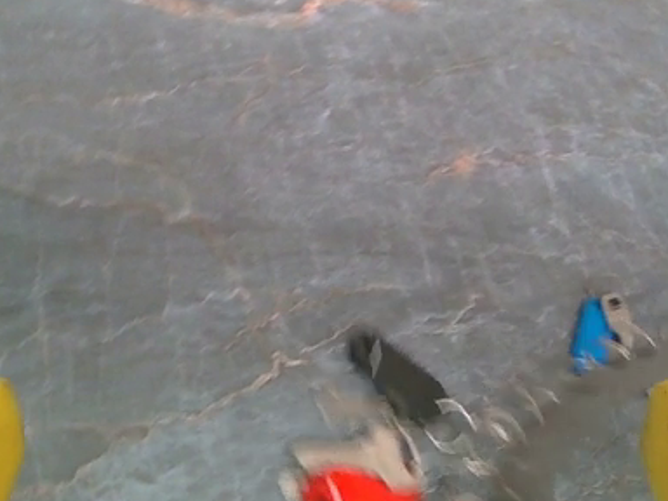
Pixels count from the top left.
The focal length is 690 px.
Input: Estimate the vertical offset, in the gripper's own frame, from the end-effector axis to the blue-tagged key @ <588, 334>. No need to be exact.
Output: 0.15 metres down
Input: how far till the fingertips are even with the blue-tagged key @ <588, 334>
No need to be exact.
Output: Around 0.20 metres
